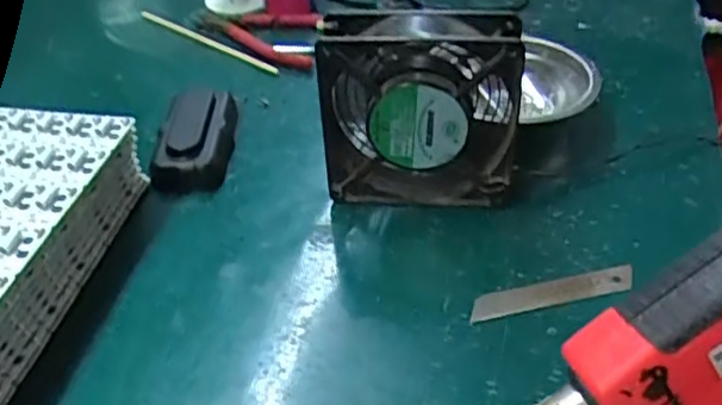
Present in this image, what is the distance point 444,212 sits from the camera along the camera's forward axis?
456mm

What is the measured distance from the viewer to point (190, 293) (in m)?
0.41

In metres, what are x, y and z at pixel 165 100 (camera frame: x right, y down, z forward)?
(-0.158, -0.082, 0.564)

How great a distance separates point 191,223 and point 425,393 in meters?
0.20

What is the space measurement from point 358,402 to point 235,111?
0.899 ft

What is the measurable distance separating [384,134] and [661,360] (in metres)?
0.26

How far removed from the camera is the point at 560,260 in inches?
16.43

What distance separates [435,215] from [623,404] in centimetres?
26.2

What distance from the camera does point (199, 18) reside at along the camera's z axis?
0.68 meters

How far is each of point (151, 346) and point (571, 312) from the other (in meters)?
0.23

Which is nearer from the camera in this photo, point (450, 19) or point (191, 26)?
point (450, 19)

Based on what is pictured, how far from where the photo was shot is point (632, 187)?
46.5 cm

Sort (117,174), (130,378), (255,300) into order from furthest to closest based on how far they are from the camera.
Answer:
(117,174), (255,300), (130,378)

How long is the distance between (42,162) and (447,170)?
24.4 cm

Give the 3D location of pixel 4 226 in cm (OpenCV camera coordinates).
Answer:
(-18.8, 1.3, 36.8)

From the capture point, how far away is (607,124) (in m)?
0.51

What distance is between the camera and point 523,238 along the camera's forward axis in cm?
43.1

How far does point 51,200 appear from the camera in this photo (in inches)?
15.14

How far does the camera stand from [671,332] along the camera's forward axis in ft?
0.65

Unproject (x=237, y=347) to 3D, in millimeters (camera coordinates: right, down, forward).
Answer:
(-67, 79, 380)

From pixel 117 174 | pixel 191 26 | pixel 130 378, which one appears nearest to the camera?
pixel 130 378

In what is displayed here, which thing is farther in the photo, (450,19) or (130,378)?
(450,19)
